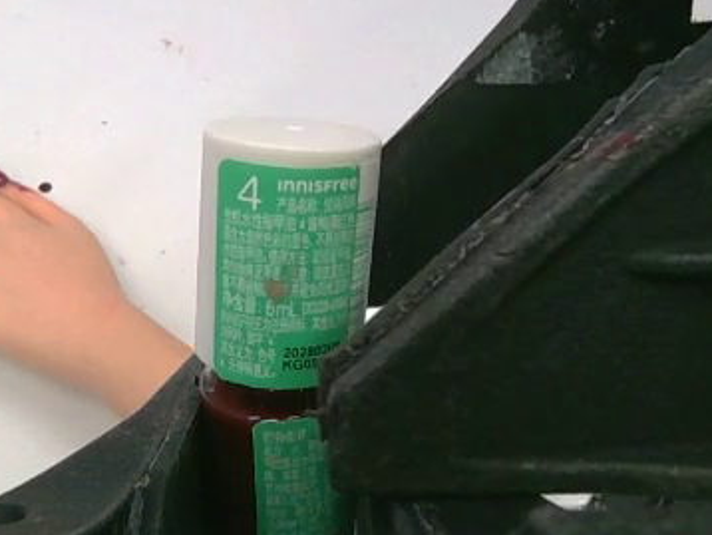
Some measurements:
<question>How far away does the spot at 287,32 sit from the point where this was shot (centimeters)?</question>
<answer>51.5</answer>
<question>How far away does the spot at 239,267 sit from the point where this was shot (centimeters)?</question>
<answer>9.6</answer>
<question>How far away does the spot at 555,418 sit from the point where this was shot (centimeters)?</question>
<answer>7.8</answer>
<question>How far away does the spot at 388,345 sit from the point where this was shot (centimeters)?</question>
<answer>7.9</answer>
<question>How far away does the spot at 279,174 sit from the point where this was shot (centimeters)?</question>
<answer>9.1</answer>
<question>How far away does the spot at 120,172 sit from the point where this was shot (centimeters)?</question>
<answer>43.9</answer>
